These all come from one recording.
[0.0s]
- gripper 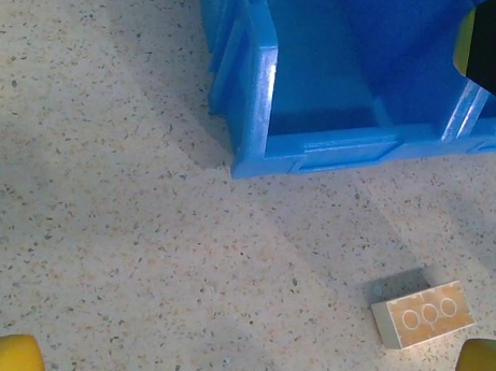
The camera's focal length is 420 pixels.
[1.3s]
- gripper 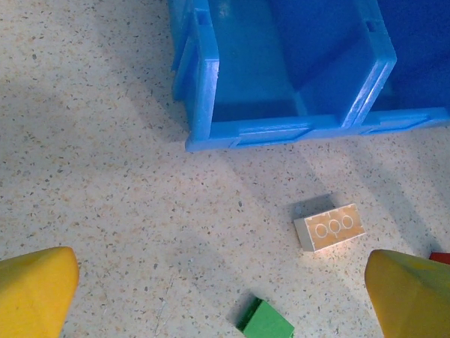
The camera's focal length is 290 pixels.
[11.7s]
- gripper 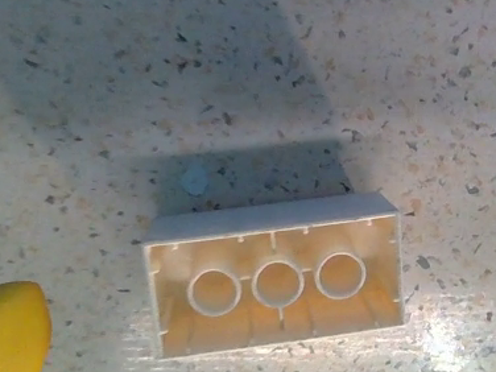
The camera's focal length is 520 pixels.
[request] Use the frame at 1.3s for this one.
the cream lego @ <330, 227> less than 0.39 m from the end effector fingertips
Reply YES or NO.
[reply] YES
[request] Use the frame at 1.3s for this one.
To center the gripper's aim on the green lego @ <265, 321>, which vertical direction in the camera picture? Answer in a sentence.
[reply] Camera frame says down.
